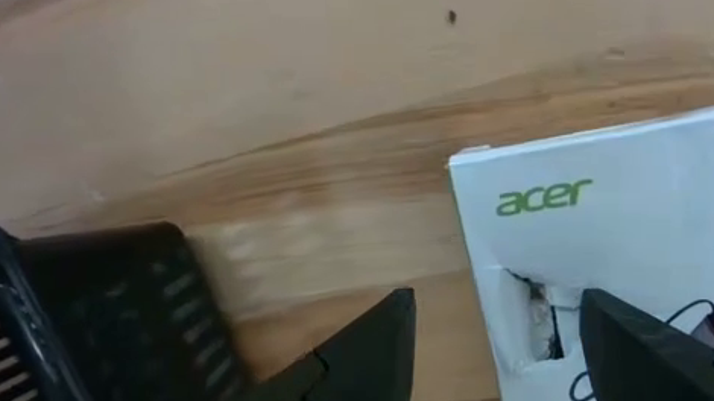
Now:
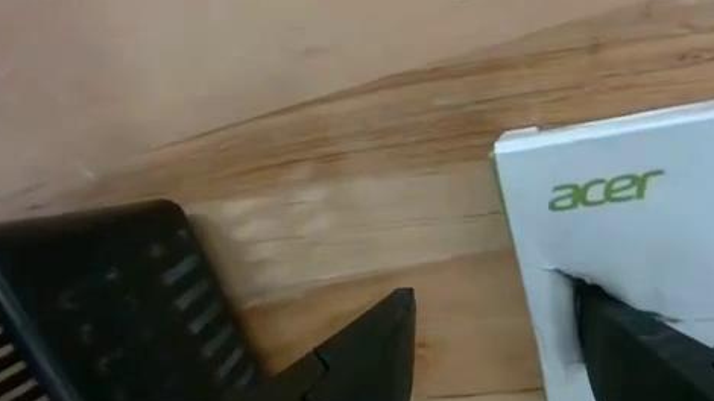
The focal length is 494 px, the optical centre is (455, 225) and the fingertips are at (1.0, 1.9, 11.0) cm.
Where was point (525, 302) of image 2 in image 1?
[478, 303]
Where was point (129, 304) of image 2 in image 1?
[128, 317]
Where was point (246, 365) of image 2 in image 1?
[233, 376]
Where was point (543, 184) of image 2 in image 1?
[491, 192]
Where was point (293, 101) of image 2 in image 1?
[288, 136]
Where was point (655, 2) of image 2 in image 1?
[586, 60]
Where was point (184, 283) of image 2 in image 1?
[182, 297]
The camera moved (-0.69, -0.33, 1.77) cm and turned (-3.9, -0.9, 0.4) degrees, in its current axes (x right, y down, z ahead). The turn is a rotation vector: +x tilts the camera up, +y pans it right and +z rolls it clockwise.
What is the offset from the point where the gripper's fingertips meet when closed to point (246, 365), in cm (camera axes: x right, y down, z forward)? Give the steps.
Same point in image 1: (233, 376)
Lens distortion: small
Without the rotation = (233, 376) rotated by (3.9, 0.9, -0.4) degrees = (247, 341)
Disparity in y = 341 - 365 = -24 px
Pixels from centre = 341 - 225 = 116 px
Depth = (focal length * move down - pixels from centre * move ahead) / disparity = (494 * (-0.33) - 116 * 1.77) / (-24) = (-163.02 - 205.32) / (-24) = -368.34 / (-24) = 15.3 cm
Right of the camera = (x - centre x) * depth / focal length = (246 - 455) * 15.3 / 494 = -6.5 cm
Down from the camera = (y - centre y) * depth / focal length = (365 - 225) * 15.3 / 494 = 4.3 cm
Offset = (right, down, depth) - fingertips = (-6.5, 4.3, 15.3) - (1.0, 1.9, 11.0) = (-7.5, 2.4, 4.3) cm
Would closing now pinch that exact spot? no
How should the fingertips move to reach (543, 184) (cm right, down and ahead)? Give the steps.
Same point in image 1: (491, 192)
Lens distortion: small
Without the rotation = (491, 192) rotated by (3.9, 0.9, -0.4) degrees = (499, 158)
Disparity in x = 499 - 543 = -44 px
Pixels from centre = 499 - 455 = 44 px
Depth = (focal length * move right - pixels from centre * move ahead) / disparity = (494 * (-0.69) - 44 * 1.77) / (-44) = (-340.86 - 77.88) / (-44) = -418.74 / (-44) = 9.5 cm
Right of the camera = (x - centre x) * depth / focal length = (543 - 455) * 9.5 / 494 = 1.7 cm
Down from the camera = (y - centre y) * depth / focal length = (184 - 225) * 9.5 / 494 = -0.8 cm
Offset = (right, down, depth) - fingertips = (1.7, -0.8, 9.5) - (1.0, 1.9, 11.0) = (0.7, -2.7, -1.5) cm
Would closing now pinch that exact spot? no
